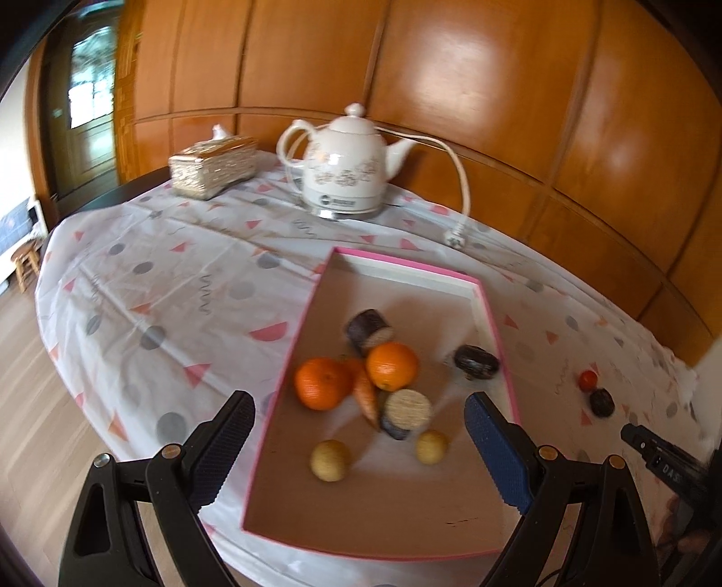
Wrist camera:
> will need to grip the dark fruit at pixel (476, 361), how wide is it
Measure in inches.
1.2
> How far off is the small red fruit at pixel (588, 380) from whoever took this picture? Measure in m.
0.262
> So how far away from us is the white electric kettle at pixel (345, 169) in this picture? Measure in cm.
38.6
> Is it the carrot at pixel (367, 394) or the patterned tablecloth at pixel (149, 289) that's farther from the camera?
patterned tablecloth
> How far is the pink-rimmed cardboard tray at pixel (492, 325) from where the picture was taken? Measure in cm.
27.0
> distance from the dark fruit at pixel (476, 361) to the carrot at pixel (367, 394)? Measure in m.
0.100
